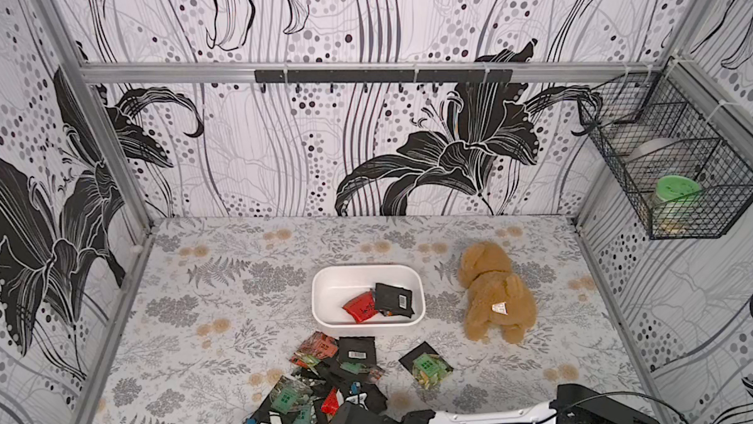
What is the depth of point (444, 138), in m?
1.090
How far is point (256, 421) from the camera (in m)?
0.787
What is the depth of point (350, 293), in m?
1.090
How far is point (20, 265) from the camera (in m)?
0.793
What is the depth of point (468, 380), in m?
0.950
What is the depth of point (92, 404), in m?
0.944
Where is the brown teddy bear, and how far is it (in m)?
(495, 296), 0.917 m
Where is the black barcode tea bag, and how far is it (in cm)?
(357, 355), 95.1 cm
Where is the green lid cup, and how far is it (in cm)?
(674, 201), 72.9 cm
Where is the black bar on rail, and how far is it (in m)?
(473, 77), 0.921 m
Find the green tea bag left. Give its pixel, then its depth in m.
(291, 396), 0.917 m
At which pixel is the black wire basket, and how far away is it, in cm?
(687, 169), 91.3 cm
